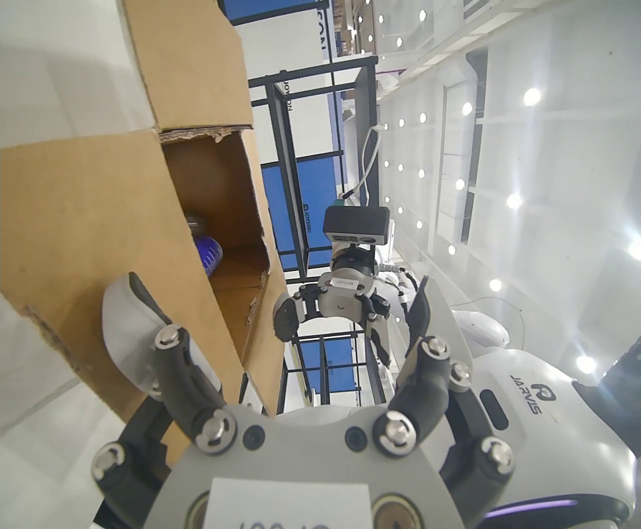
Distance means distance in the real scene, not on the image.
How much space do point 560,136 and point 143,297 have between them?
5.08 m

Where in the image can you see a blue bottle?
(205, 254)

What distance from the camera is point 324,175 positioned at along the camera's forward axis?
9.680ft

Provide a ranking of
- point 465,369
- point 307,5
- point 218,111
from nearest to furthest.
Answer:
point 465,369 → point 218,111 → point 307,5

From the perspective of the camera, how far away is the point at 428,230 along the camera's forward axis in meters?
5.67

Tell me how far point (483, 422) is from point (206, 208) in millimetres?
455

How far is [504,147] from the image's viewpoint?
12.481ft

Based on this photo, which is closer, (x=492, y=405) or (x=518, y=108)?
(x=492, y=405)

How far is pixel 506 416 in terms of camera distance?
0.35 meters

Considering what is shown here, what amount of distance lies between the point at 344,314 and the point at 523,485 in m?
0.34

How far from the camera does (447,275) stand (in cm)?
552.2

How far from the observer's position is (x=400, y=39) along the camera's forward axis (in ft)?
13.84

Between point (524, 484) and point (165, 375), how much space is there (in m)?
0.48

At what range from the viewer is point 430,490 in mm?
47

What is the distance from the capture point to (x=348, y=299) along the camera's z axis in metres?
0.29

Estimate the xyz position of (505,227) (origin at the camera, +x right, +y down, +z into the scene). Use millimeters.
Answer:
(3578, -750, 4149)

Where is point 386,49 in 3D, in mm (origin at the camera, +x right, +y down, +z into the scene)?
(1532, -4176, 4318)

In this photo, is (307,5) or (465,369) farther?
(307,5)
